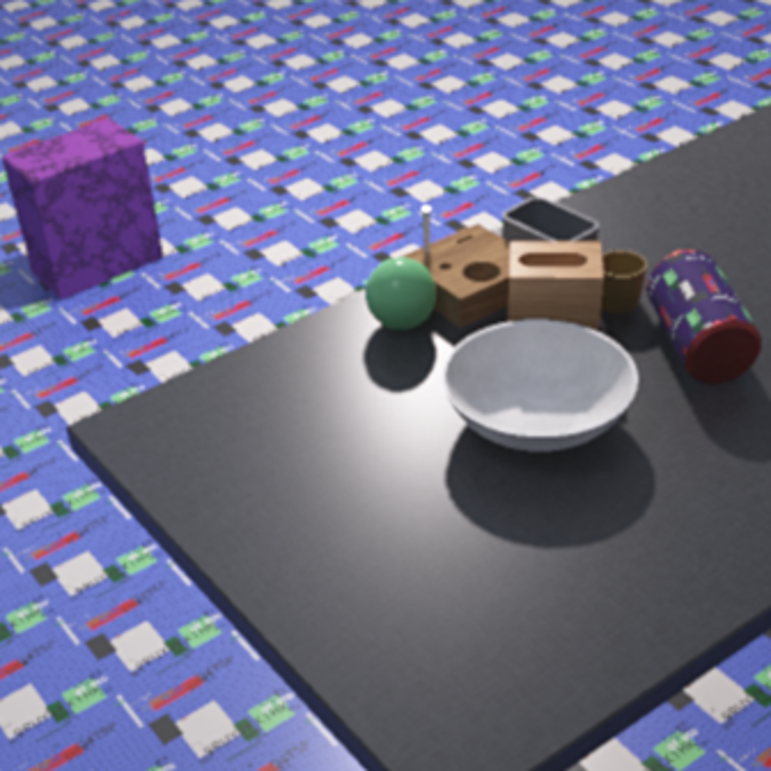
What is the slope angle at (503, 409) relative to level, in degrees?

2

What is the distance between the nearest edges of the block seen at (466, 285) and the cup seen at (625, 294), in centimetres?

5

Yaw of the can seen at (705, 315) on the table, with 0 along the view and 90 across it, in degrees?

6

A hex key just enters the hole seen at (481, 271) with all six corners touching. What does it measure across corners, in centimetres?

4

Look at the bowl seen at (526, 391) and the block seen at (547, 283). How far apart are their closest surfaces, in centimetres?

3

